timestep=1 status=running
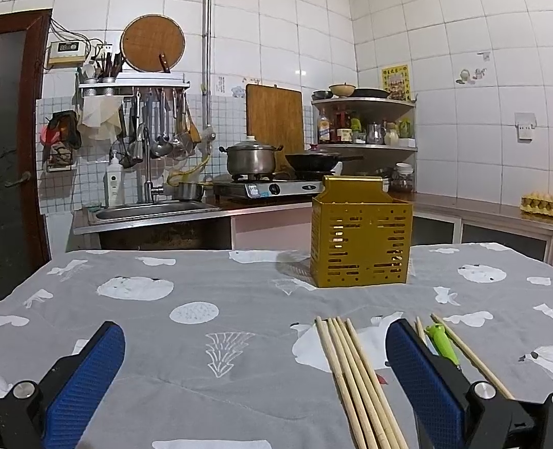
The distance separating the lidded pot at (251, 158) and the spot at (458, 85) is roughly 1.50 m.
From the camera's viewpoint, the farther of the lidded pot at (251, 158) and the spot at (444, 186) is the spot at (444, 186).
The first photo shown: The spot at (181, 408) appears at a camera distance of 0.21 m.
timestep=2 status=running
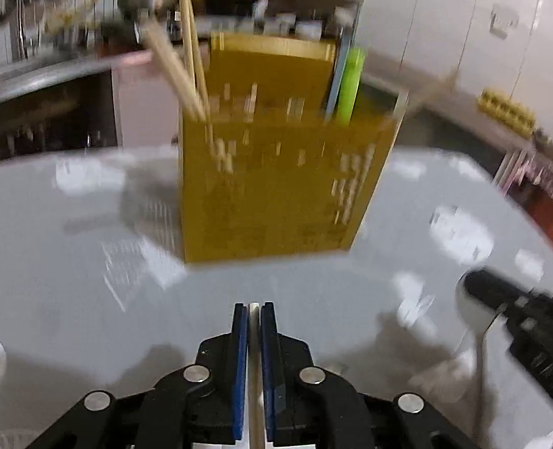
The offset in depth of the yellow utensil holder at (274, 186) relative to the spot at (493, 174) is -0.81 m.
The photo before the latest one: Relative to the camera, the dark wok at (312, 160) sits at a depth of 1.72 m.
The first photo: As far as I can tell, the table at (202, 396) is 0.23 m from the camera.
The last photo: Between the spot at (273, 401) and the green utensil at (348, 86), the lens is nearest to the spot at (273, 401).
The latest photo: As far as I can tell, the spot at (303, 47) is 0.23 m from the camera.
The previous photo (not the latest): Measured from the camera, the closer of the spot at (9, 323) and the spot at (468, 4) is the spot at (9, 323).
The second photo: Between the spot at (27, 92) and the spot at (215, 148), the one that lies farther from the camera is the spot at (27, 92).
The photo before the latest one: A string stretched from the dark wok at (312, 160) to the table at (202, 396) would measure 1.59 m.
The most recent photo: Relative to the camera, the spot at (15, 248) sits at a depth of 0.22 m.
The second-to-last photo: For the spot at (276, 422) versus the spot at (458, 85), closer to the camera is the spot at (276, 422).
